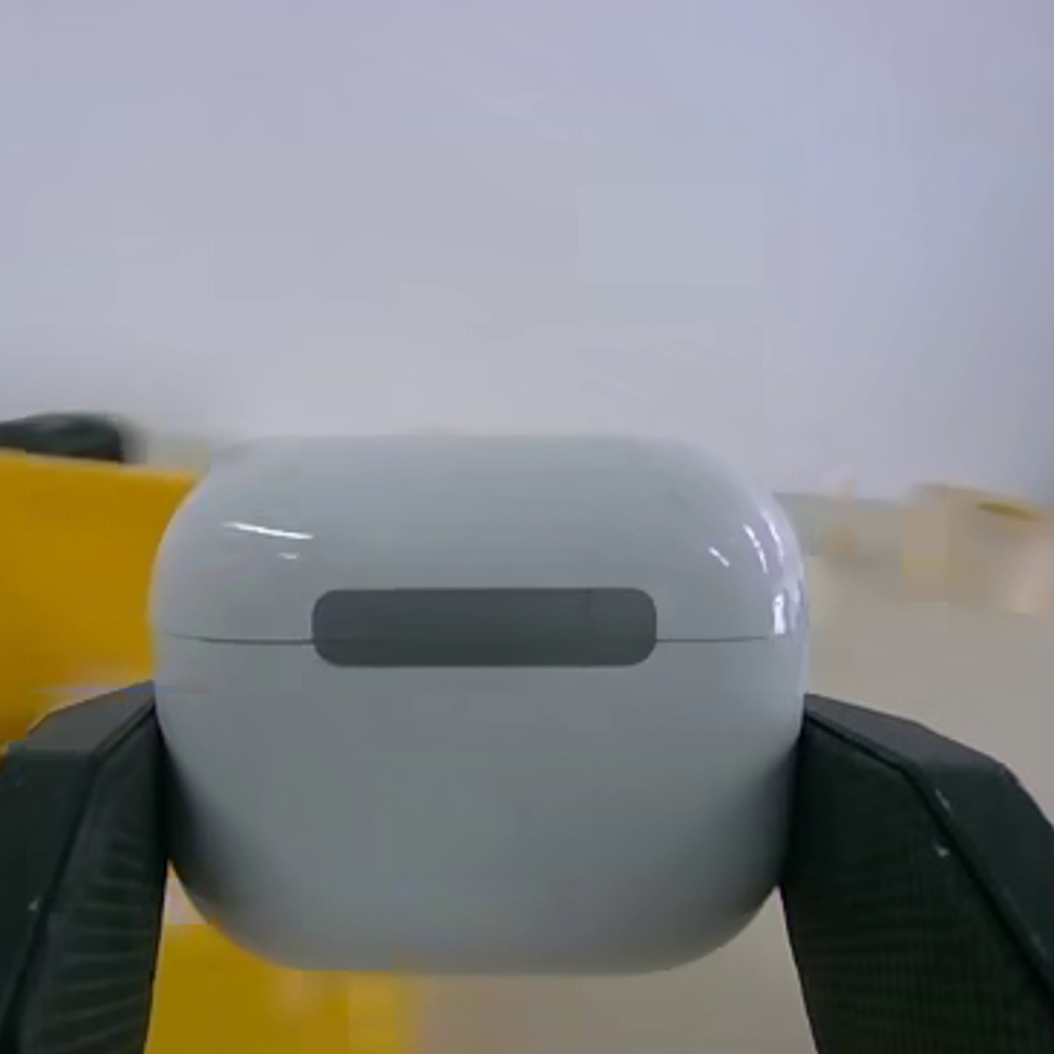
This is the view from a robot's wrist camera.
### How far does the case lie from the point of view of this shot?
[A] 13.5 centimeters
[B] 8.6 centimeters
B

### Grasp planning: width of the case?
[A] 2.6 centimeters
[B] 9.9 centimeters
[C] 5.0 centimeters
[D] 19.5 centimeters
C

